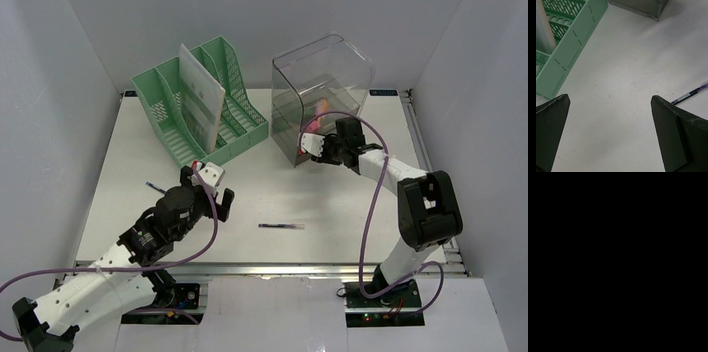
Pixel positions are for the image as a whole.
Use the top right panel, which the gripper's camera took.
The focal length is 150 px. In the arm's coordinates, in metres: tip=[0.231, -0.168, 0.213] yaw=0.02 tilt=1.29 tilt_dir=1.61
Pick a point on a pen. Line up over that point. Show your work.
Pen: at (694, 90)
Spot straight below the gripper: (620, 124)
Offset right in the image ≈ 0.167 m
Offset up in the image ≈ 0.070 m
Image right, in the arm's axes = (cos(yaw), sin(yaw)) = (cos(0.02), sin(0.02)) = (1.000, 0.020)
Image up, in the arm's axes = (-sin(yaw), cos(yaw)) = (-0.020, 1.000)
Move = offset right × image right + offset up × image up = 0.167 × (1.000, 0.020) + 0.070 × (-0.020, 1.000) = (0.166, 0.073) m
Goal = tip + move = (0.231, -0.168) + (0.166, 0.073) = (0.397, -0.095) m
Length of the move = √(0.166² + 0.073²) = 0.181 m
Lined up already (within 0.02 m)? 0.181 ≥ 0.02, so no
